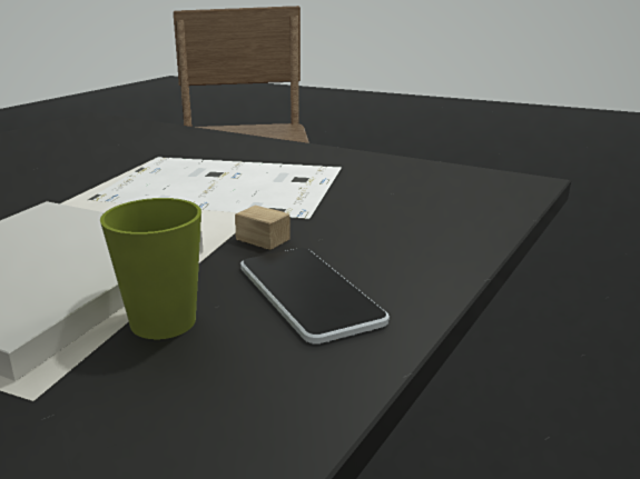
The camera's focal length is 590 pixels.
straight-line distance the cup seen at 156,262 to the phone seen at 313,296 ... 14.5 cm.
range to the phone seen at 313,296 ... 50.5 cm.
pixel 363,202 z-depth ... 74.3 cm.
farther from lens, the cup seen at 156,262 or pixel 100,200 ... Pixel 100,200.
pixel 81,145 camera depth ... 101.3 cm.
